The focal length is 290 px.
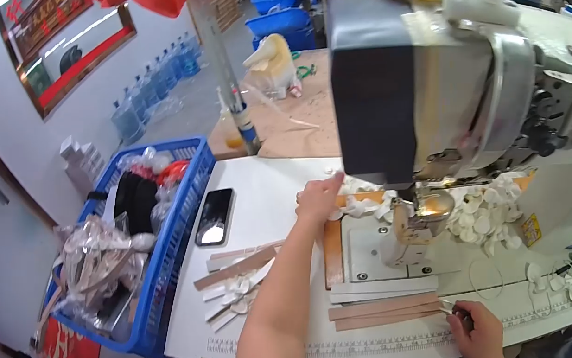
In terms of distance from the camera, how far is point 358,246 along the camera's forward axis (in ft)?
1.592

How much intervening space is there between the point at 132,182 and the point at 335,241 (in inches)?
21.94

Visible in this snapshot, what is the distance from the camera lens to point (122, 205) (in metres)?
0.654

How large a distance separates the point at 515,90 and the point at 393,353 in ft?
1.323

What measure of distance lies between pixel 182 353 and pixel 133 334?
0.344 feet

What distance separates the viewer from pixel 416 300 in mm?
403

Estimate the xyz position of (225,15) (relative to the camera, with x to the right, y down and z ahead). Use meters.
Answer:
(-1.238, -3.006, 4.567)

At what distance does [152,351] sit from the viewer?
1.524 feet

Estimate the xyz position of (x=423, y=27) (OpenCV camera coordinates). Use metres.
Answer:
(0.074, -0.089, 0.133)

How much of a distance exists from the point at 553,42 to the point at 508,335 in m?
0.441

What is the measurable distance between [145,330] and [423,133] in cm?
57.9

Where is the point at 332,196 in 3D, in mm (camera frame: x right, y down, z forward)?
(81, 30, 492)

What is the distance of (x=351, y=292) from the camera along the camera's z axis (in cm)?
44.5

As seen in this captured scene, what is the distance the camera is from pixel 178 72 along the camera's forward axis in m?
3.362

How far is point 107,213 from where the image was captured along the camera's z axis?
777 mm

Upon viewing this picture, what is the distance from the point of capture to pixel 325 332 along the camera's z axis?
1.355ft

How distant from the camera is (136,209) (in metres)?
0.666

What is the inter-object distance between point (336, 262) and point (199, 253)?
0.294 meters
